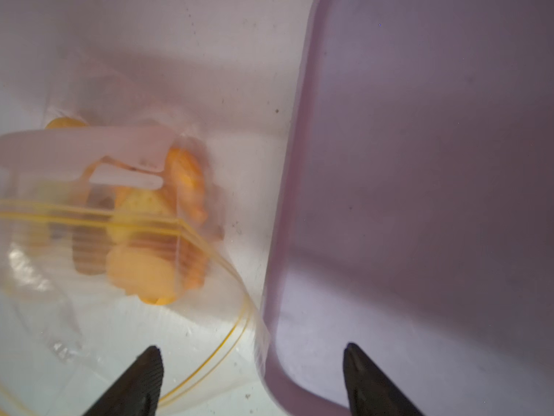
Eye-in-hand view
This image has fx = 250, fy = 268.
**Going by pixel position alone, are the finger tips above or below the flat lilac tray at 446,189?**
below

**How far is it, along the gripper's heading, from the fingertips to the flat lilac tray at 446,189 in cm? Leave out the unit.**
4.8

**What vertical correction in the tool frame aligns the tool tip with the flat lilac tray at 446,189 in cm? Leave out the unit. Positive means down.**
-4.7

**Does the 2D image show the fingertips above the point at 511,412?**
yes

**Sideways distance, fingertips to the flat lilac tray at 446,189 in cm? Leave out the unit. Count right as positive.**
8.9

